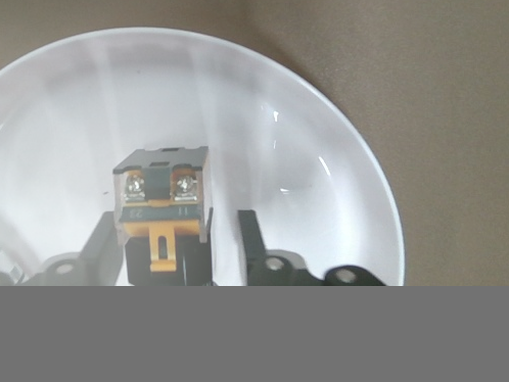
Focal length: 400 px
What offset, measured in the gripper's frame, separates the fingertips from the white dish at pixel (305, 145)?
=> Right: 48 mm; up: 39 mm; back: 12 mm
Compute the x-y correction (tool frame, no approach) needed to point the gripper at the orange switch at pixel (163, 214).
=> Left: 2 mm; up: 25 mm
